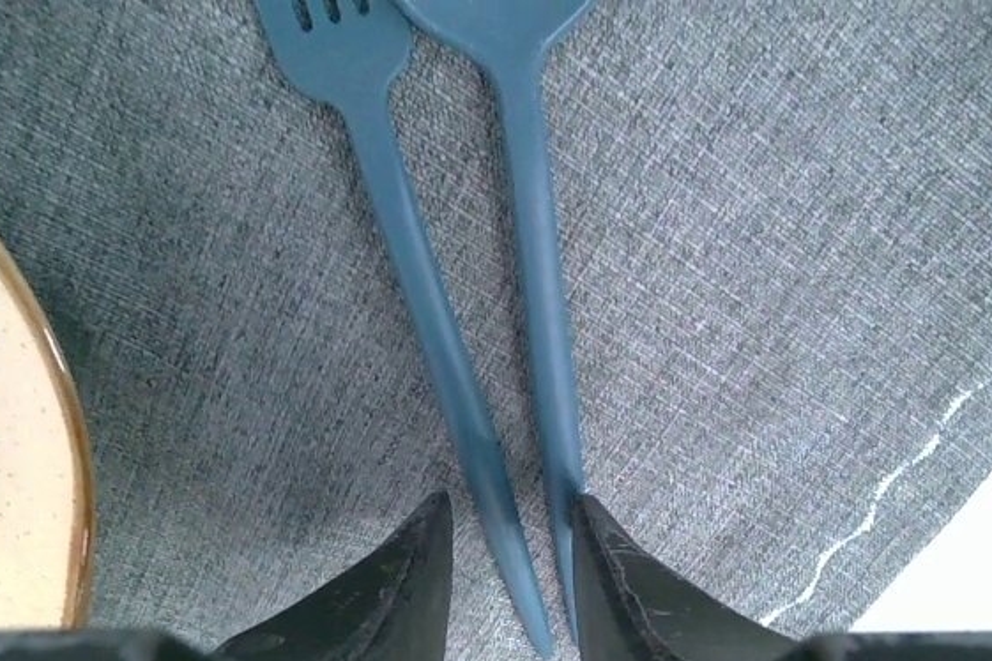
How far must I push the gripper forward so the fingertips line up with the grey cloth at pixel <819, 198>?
3.8 cm

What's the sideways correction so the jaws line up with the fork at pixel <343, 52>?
left 2.6 cm

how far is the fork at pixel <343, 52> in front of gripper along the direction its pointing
3.6 cm

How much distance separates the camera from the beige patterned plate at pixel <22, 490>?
11.8 cm

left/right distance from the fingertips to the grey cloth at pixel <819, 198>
right 6.1 cm

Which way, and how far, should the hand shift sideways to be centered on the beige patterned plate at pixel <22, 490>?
left 8.4 cm

